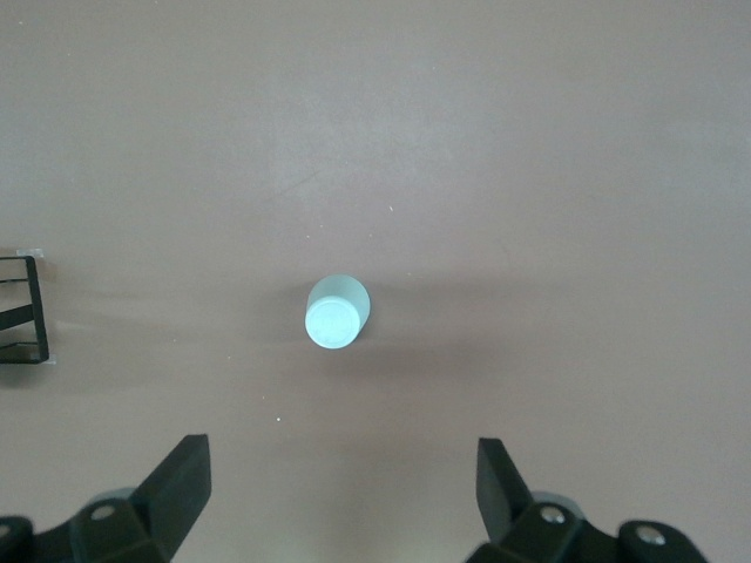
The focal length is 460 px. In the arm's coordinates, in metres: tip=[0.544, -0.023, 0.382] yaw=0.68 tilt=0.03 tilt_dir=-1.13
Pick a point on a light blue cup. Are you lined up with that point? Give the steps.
Light blue cup: pixel (337, 313)
Spot straight below the gripper: (368, 286)
Offset right in the picture ≈ -0.030 m
Offset up in the picture ≈ -0.015 m
Picture right, in the arm's axes = (cos(yaw), sin(yaw)) = (cos(0.68), sin(0.68)) = (0.778, 0.629)
Picture up, in the arm's axes = (-sin(yaw), cos(yaw)) = (-0.629, 0.778)
Move = offset right · picture right + offset up · picture up = -0.030 · (0.778, 0.629) + (-0.015) · (-0.629, 0.778) = (-0.014, -0.031) m
Target = tip + move = (0.544, -0.023) + (-0.014, -0.031) = (0.530, -0.054) m
Distance to move = √((-0.014)² + (-0.031)²) = 0.034 m
Lined up (within 0.02 m)? 0.034 ≥ 0.02, so no
